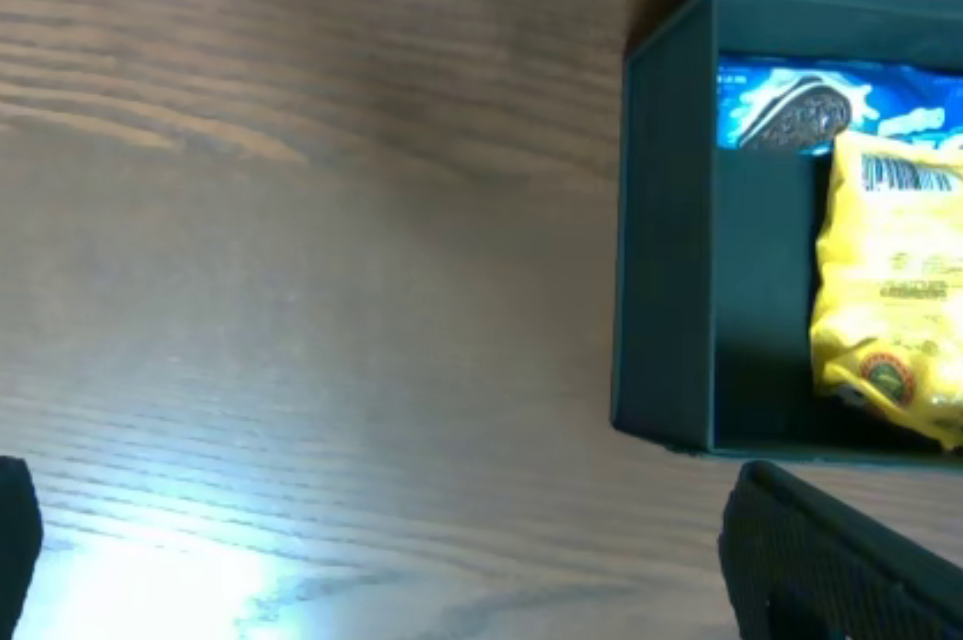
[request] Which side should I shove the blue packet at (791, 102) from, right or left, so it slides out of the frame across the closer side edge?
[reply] Left
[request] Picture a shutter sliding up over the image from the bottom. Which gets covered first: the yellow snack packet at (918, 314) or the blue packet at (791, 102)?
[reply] The yellow snack packet
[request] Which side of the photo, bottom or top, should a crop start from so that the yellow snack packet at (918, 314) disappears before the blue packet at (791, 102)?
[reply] Bottom
